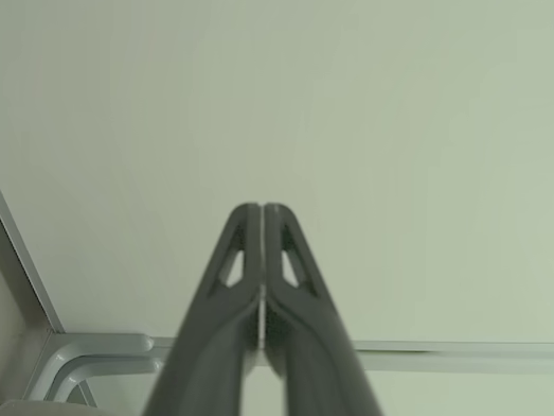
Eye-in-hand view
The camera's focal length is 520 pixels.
When you look at this photo, can you tell me which of the two, the surface at <177, 0> or the surface at <137, 351>, is positioned farther away from the camera that took it?
Farther: the surface at <137, 351>

Camera distance of the surface at <154, 94>? [centimeters]
Roughly 61.5 cm from the viewpoint.

From where the camera is, is the surface at <208, 12> the more distant one compared to the surface at <364, 134>? (Y/N)
N

Measure how far the surface at <364, 134> and the surface at <137, 351> are from each other. [centimeters]
Looks like 56.9 cm.

the camera and the surface at <363, 37> less than 26 cm apart? (Y/N)
N

I need the actual distance from the surface at <363, 37> to the surface at <177, 0>, not the on-screen one. [centimeters]
20.5 cm or so.

